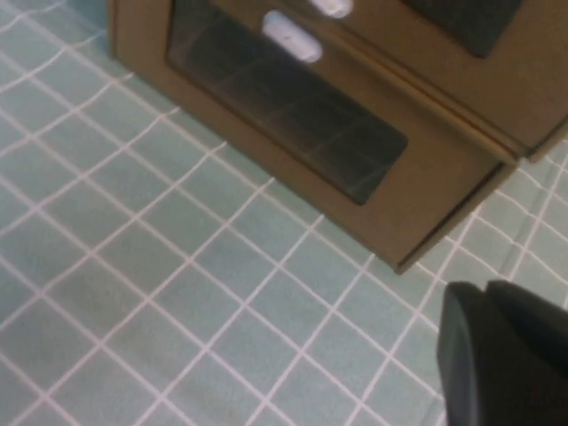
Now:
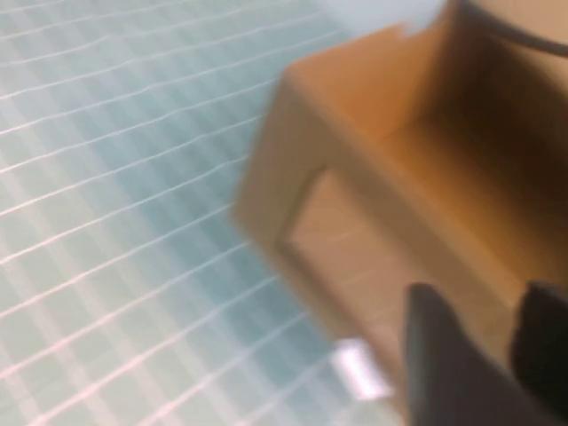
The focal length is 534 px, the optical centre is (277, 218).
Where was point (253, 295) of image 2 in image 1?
[52, 133]
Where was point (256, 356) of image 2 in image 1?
[62, 207]
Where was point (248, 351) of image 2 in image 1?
[50, 202]
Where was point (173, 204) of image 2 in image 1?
out of view
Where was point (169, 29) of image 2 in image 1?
out of view
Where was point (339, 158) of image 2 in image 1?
out of view
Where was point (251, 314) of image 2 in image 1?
[51, 157]
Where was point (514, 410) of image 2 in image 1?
on the gripper
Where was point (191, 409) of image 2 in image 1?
out of view
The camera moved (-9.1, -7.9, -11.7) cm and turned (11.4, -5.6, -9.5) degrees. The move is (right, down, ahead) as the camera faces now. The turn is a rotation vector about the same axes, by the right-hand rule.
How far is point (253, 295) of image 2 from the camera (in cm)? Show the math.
Match in image 1: (52, 133)
Lens distortion: small
With the camera's turn undone = (52, 133) rotated by (-11.4, 5.6, 9.5) degrees = (122, 211)
Disparity in x = 122 - 253 = -131 px
Pixels from centre = 122 - 277 = -155 px
Depth = (focal length · move right - pixels from centre · move ahead) / disparity = (534 · (-9.1) - (-155) · (-11.7)) / (-131) = (-4859.4 - 1813.5) / (-131) = -6672.9 / (-131) = 50.9 cm
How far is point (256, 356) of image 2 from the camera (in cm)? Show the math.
Match in image 1: (62, 207)
Lens distortion: small
With the camera's turn undone = (62, 207) rotated by (-11.4, 5.6, 9.5) degrees = (115, 282)
Disparity in x = 115 - 256 = -141 px
Pixels from centre = 115 - 277 = -162 px
Depth = (focal length · move right - pixels from centre · move ahead) / disparity = (534 · (-9.1) - (-162) · (-11.7)) / (-141) = (-4859.4 - 1895.4) / (-141) = -6754.8 / (-141) = 47.9 cm
